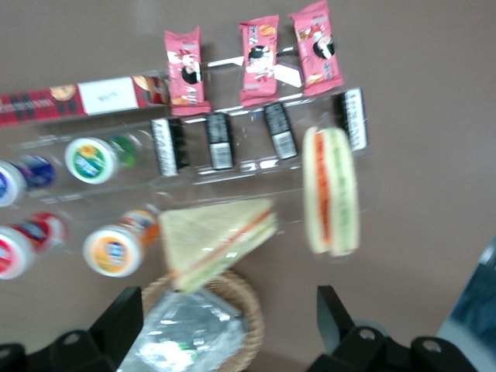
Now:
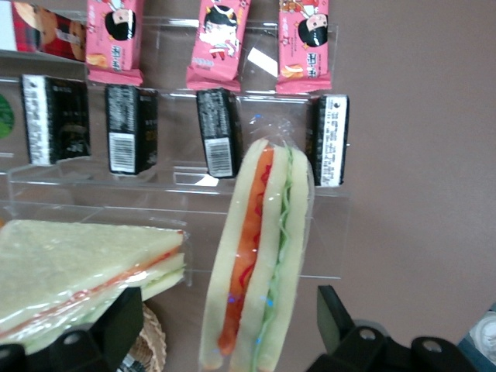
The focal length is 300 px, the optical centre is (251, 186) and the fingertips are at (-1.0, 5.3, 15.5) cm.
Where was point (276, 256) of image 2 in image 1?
[341, 191]
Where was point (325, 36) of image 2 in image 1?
[332, 49]
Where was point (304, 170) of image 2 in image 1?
[343, 139]
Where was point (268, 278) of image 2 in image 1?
[340, 203]
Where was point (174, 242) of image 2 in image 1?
[267, 205]
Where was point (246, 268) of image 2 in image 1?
[325, 201]
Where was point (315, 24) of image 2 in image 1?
[324, 43]
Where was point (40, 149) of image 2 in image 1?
[167, 165]
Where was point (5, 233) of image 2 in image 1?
[165, 219]
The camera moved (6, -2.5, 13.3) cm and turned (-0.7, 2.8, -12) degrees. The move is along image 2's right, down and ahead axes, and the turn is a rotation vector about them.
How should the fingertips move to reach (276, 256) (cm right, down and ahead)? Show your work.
Same point in image 1: (341, 191)
Lens distortion: small
Without the rotation = (341, 191) rotated by (0.7, -2.8, 12) degrees = (323, 204)
Disparity in y = 204 - 256 = -52 px
Pixels from centre = 204 - 186 = 18 px
Depth = (focal length * move down - pixels from centre * move ahead) / disparity = (300 * (-2.5) - 18 * 13.3) / (-52) = (-750 - 239.4) / (-52) = -989.4 / (-52) = 19.0 cm
Right of the camera = (x - centre x) * depth / focal length = (276 - 251) * 19.0 / 300 = 1.6 cm
Down from the camera = (y - centre y) * depth / focal length = (256 - 186) * 19.0 / 300 = 4.4 cm
From the fingertips = (right, down, depth) - fingertips = (1.6, 4.4, 19.0) - (-1.0, 5.3, 15.5) = (2.6, -0.9, 3.5) cm
Between the fingers? no
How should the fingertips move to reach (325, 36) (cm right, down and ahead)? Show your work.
Same point in image 1: (332, 49)
Lens distortion: small
Without the rotation = (332, 49) rotated by (0.7, -2.8, 12) degrees = (344, 65)
Disparity in y = 65 - 36 = 29 px
Pixels from centre = 65 - 186 = -121 px
Depth = (focal length * move down - pixels from centre * move ahead) / disparity = (300 * (-2.5) - (-121) * 13.3) / 29 = (-750 - (-1609.3)) / 29 = 859.3 / 29 = 29.6 cm
Right of the camera ≈ 7.4 cm
Down from the camera ≈ -14.9 cm
From the fingertips = (right, down, depth) - fingertips = (7.4, -14.9, 29.6) - (-1.0, 5.3, 15.5) = (8.4, -20.2, 14.1) cm
Between the fingers? no
